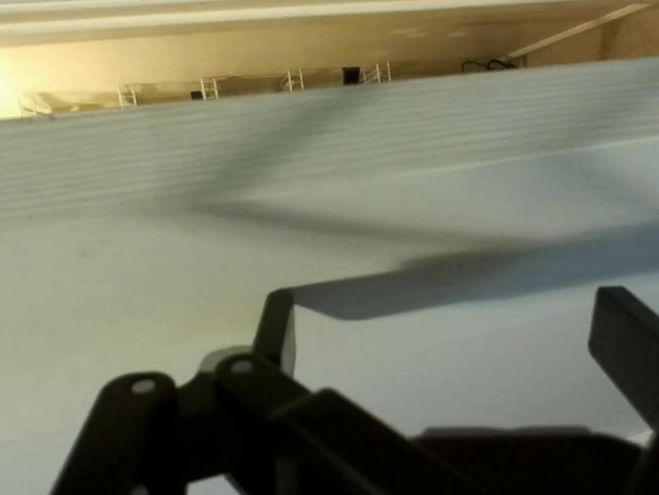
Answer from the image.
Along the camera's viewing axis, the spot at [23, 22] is 476 mm out.
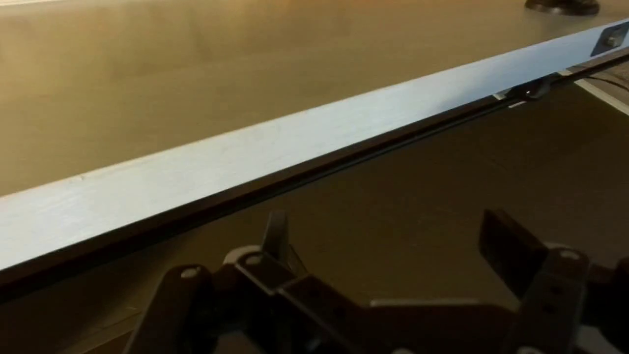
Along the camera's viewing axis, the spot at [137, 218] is 177 mm out.
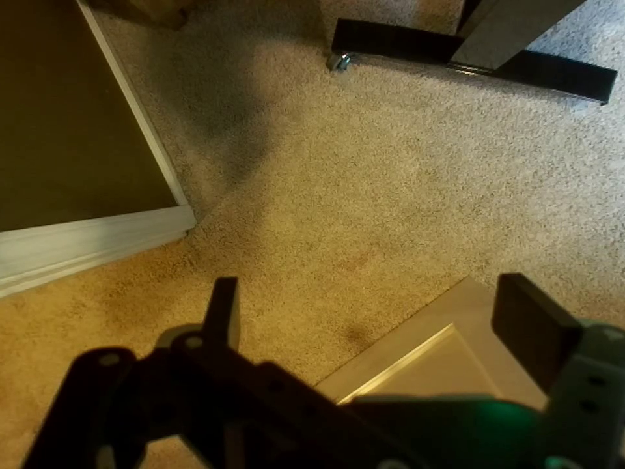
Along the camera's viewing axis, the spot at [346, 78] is 1264 mm out.
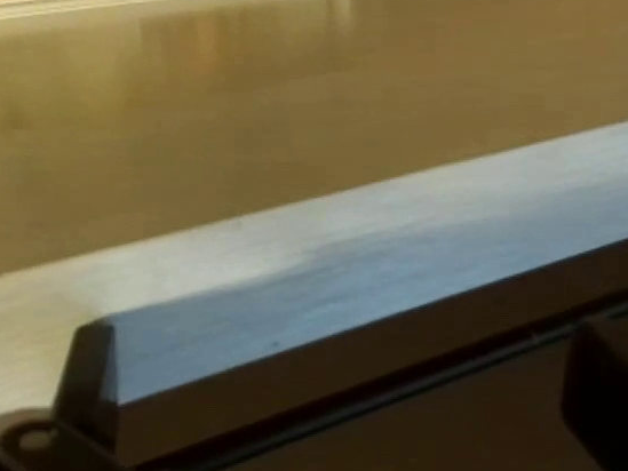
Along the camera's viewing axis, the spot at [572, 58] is 290 mm out.
